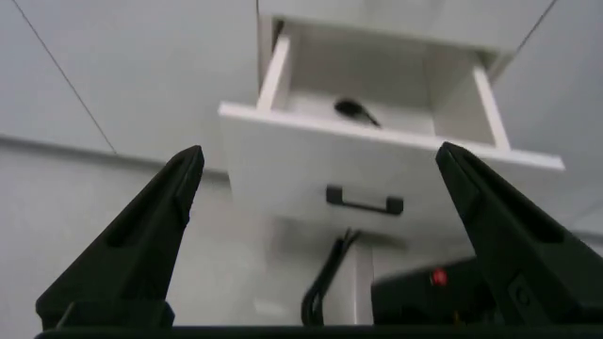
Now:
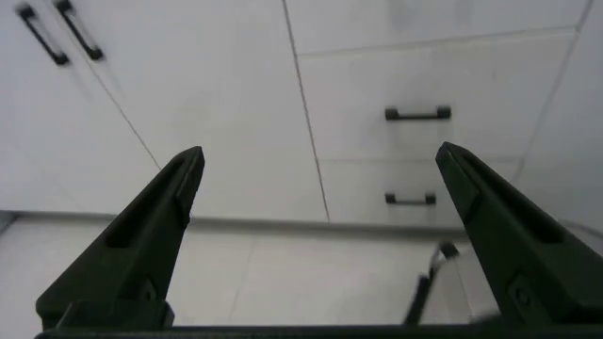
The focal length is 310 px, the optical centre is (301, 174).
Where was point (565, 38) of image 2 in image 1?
[499, 53]
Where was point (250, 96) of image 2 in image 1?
[199, 40]
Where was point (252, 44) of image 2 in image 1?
out of view
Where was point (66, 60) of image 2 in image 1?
out of view
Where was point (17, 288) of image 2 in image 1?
out of view
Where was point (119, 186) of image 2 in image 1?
[22, 108]
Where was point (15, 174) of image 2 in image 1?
out of view
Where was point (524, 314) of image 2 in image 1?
on the gripper
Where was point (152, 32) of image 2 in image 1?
out of view
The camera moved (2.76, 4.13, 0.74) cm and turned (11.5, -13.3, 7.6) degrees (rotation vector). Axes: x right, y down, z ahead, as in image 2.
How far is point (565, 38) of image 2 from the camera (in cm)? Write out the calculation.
Same point in image 1: (499, 53)
Lens distortion: small
Corrected for the turn = (499, 53) rotated by (-11.5, 13.3, -7.6) degrees = (582, 72)
Disparity in y = 72 − 38 = 34 px
Pixels from centre = 72 − 174 = -102 px
Depth = (focal length × move down − pixels from centre × move ahead) / disparity = (310 × 4.13 − (-102) × 0.74) / 34 = (1280.3 − (-75.48)) / 34 = 1355.78 / 34 = 39.9 cm
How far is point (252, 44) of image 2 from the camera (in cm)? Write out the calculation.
Same point in image 1: out of view, so can't triangulate
Depth ≈ 46.3 cm
